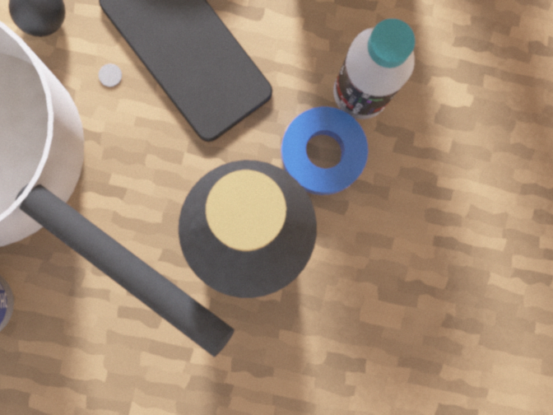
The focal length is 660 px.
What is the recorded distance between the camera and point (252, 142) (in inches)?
21.97

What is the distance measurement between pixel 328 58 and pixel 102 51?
0.623 feet

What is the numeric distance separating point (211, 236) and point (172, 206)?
0.24 meters

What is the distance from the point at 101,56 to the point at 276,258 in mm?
313

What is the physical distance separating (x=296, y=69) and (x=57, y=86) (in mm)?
194

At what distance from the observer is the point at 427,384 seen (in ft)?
1.79

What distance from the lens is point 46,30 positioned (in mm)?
534

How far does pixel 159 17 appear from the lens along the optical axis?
0.56m

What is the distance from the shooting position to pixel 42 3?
1.710ft

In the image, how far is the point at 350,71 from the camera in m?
0.48

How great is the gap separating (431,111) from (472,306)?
0.554ft

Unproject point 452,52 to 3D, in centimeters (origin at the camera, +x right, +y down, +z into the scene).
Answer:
(15.2, -13.5, 57.2)

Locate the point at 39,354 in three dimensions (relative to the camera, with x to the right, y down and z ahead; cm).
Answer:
(-18.8, 11.7, 53.6)

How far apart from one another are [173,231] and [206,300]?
63 mm

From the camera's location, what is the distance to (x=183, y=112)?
55.0 cm

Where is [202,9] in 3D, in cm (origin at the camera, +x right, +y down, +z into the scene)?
(-6.2, -16.6, 55.9)

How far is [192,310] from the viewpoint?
16.76 inches

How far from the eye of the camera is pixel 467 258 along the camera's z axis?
55.5 cm
